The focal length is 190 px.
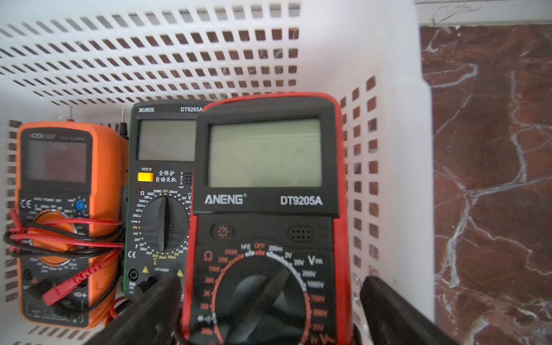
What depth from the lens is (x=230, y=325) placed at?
94 millimetres

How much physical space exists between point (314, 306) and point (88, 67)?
222 mm

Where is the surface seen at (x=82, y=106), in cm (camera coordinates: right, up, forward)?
(-19.7, 6.6, 20.4)

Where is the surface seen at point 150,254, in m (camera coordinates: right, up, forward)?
(-0.103, -0.065, 0.169)

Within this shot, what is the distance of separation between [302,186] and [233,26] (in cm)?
10.0

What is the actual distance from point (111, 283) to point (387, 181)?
0.240m

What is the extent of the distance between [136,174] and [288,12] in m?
0.168

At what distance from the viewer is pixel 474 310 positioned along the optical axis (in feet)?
0.582

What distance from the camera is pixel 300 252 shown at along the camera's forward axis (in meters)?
0.096

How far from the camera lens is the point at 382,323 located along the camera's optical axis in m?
0.081

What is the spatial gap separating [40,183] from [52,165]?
0.018 metres

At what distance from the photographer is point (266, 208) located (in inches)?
3.99

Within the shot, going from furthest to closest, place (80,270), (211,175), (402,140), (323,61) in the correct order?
(80,270) → (323,61) → (211,175) → (402,140)

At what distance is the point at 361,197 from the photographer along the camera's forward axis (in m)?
0.110

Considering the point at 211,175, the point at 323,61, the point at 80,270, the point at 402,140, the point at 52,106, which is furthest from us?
the point at 52,106

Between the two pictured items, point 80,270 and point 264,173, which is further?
point 80,270

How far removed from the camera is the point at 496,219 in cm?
17.7

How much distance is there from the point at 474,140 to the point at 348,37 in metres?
0.167

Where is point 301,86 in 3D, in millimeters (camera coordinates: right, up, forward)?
(27, 69, 163)

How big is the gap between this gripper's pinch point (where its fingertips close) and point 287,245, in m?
0.019

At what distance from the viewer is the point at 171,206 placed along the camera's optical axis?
168 millimetres

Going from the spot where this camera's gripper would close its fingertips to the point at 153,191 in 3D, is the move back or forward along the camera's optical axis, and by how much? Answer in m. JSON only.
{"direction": "forward", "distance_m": 0.075}

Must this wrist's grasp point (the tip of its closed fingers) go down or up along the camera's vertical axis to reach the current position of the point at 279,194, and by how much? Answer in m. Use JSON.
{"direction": "up", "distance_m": 0.040}

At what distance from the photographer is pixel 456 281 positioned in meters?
0.179

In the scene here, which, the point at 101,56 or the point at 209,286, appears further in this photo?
the point at 101,56

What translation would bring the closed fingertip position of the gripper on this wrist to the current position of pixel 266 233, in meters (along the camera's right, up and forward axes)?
(-0.002, 0.022, 0.005)

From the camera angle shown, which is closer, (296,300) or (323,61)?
(296,300)
